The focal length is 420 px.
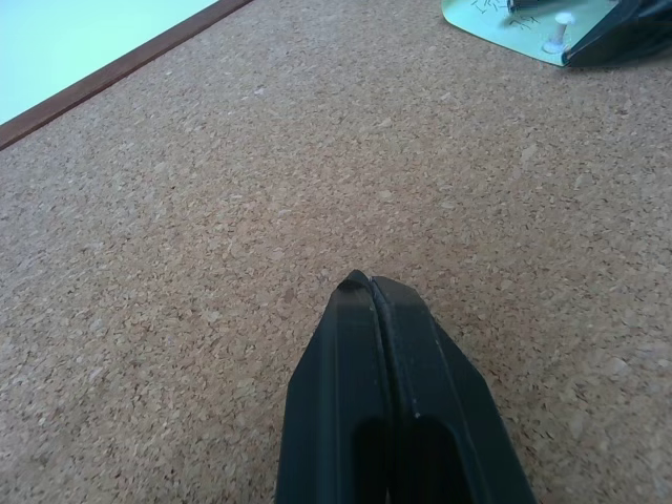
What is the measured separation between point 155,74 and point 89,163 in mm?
65

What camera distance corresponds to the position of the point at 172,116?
0.177 metres

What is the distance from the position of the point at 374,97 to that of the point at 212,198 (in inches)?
2.89

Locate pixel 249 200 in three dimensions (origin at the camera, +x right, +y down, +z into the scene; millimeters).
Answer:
(-29, -18, 137)

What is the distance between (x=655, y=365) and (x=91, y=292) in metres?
0.147

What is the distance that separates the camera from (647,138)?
0.125m

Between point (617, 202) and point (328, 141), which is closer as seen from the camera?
point (617, 202)

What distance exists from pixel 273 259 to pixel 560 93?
0.115 m

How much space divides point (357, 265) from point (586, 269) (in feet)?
0.190

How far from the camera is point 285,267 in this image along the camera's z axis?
11.8 cm

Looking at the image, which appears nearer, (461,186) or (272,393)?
(272,393)

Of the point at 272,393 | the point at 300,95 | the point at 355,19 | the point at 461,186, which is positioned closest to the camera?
the point at 272,393

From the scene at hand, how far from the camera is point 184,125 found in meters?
0.171

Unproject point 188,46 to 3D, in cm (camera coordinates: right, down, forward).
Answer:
(-7.8, -11.0, 21.6)

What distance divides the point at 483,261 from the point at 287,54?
0.142 metres

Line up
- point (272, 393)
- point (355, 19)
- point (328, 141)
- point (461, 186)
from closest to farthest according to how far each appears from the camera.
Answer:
point (272, 393), point (461, 186), point (328, 141), point (355, 19)

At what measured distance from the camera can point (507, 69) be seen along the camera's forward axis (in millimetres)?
157

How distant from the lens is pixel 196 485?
8.8 cm

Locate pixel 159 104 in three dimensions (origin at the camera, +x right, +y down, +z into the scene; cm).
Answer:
(-8.0, -6.8, 18.5)

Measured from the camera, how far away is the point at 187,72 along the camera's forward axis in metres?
0.199

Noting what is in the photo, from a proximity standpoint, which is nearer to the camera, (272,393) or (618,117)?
(272,393)

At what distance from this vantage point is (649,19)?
0.138 meters

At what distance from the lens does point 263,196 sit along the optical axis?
5.39 inches
